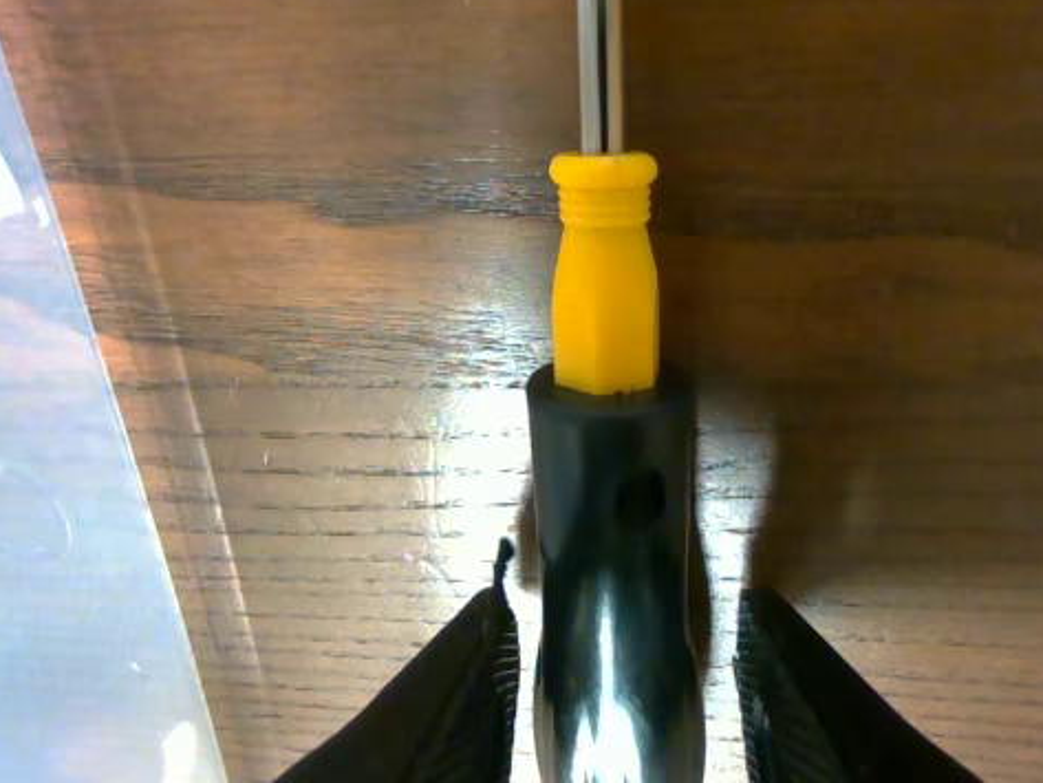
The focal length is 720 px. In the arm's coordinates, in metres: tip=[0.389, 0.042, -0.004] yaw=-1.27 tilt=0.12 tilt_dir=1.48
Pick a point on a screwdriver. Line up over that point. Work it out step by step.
Screwdriver: at (618, 706)
Going straight down, the gripper lands at: (622, 645)
Gap right in the picture ≈ 0.002 m
Gap up in the picture ≈ 0.002 m
Picture right, in the arm's axes = (cos(yaw), sin(yaw)) = (cos(-1.27), sin(-1.27)) = (0.296, -0.955)
Picture up, in the arm's axes = (-sin(yaw), cos(yaw)) = (0.955, 0.296)
Move = gap right × picture right + gap up × picture up = 0.002 × (0.296, -0.955) + 0.002 × (0.955, 0.296) = (0.003, -0.001) m
Target = tip + move = (0.389, 0.042) + (0.003, -0.001) = (0.392, 0.041) m
Distance to move = √(0.003² + (-0.001)²) = 0.003 m
Already lined up (within 0.02 m)? 0.003 < 0.02, so yes
